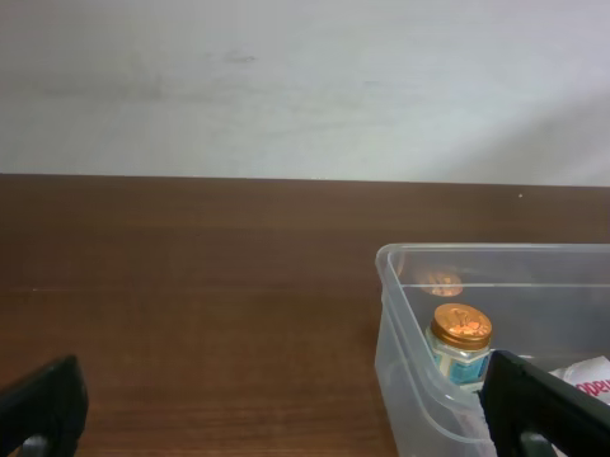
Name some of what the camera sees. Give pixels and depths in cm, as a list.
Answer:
- tub (414, 362): 21.5 cm
- white wall (287, 88): 56.7 cm

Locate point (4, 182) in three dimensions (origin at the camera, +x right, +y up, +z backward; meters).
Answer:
(-0.429, 0.066, -0.566)

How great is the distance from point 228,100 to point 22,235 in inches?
12.02

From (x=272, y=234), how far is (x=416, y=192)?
0.815 ft

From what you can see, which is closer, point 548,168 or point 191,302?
point 191,302

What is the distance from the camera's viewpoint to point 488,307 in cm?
31.4

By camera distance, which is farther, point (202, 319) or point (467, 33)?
point (467, 33)

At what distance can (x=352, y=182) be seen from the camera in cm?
63.7

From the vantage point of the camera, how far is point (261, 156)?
2.004 ft

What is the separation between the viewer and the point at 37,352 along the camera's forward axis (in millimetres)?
306

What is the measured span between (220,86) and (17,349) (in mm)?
397

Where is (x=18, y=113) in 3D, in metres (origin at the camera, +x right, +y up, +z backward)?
(-0.399, 0.160, -0.553)

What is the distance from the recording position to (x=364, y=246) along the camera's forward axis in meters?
0.472

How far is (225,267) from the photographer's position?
42.1 cm

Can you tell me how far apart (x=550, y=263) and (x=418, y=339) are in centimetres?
14.5

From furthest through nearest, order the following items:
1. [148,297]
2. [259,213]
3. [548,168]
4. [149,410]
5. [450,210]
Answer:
1. [548,168]
2. [450,210]
3. [259,213]
4. [148,297]
5. [149,410]

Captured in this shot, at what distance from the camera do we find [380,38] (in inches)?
21.51

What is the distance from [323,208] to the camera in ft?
1.797
